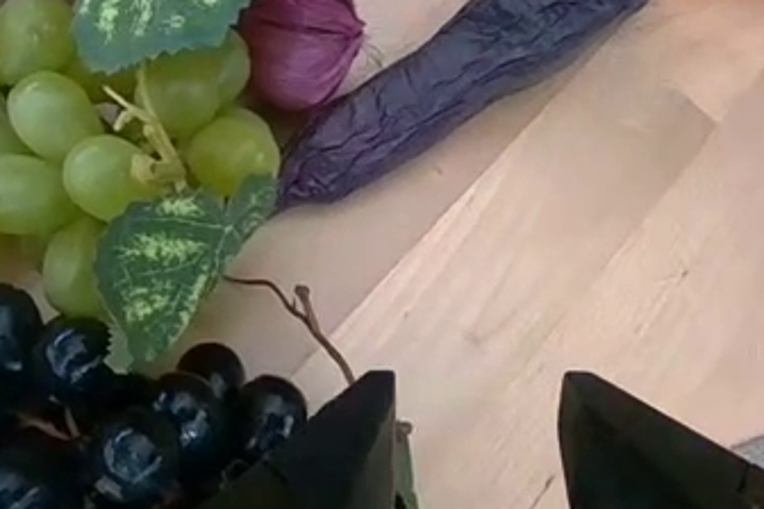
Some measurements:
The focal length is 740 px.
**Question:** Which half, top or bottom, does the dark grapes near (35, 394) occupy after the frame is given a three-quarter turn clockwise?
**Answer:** bottom

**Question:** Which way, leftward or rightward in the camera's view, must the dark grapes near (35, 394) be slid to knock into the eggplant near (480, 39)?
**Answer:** rightward

